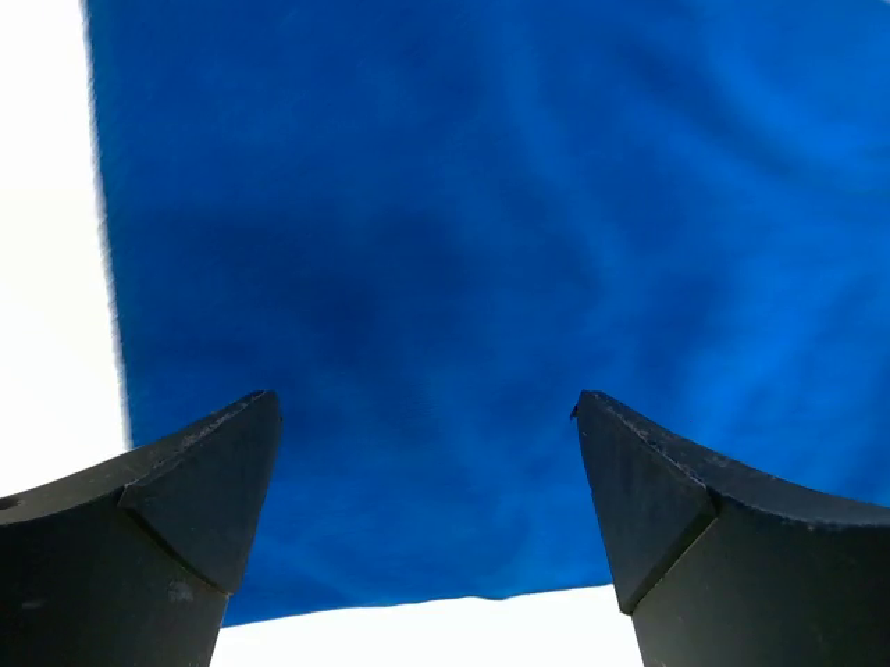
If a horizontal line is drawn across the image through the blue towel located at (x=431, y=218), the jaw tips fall below it.
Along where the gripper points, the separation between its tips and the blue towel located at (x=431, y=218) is 5.4 cm.
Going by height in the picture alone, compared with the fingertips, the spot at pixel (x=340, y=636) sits lower.
